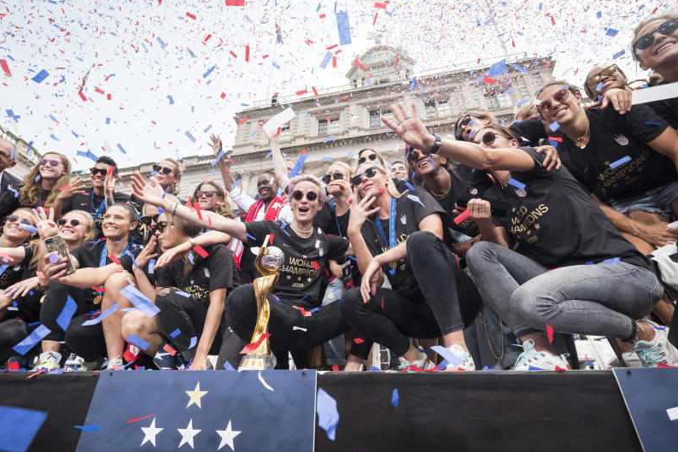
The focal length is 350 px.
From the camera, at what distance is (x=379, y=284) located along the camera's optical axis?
8.71ft

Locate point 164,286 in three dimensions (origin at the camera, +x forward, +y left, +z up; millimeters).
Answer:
(3269, 1660, -575)

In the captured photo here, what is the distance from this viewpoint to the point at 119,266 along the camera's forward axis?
3346 millimetres

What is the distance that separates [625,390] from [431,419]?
70 centimetres

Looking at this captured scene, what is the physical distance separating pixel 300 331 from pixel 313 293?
40 centimetres

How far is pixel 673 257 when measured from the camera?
237 cm

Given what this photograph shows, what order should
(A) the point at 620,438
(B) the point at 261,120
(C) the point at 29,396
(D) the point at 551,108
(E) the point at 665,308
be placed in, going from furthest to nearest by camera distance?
(B) the point at 261,120, (D) the point at 551,108, (E) the point at 665,308, (C) the point at 29,396, (A) the point at 620,438

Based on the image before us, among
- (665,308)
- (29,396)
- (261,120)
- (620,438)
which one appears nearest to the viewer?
(620,438)

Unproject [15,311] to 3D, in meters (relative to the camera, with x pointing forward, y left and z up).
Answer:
(3.34, 3.19, -0.84)

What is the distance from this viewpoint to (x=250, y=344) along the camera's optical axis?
6.85 ft

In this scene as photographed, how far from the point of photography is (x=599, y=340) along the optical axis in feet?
16.6

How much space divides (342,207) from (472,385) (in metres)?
2.59

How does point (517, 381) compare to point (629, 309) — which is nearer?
point (517, 381)

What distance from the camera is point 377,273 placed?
251 centimetres

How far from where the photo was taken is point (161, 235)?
11.5 feet

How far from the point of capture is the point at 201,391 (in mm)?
1604

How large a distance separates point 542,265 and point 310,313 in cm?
162

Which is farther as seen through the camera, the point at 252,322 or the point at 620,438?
the point at 252,322

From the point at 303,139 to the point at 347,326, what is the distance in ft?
66.6

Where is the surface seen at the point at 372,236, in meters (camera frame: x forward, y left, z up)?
(3.00, -0.28, -0.09)

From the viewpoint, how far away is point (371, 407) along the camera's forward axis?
1471 millimetres

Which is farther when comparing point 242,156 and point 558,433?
point 242,156

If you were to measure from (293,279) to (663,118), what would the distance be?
3032 mm
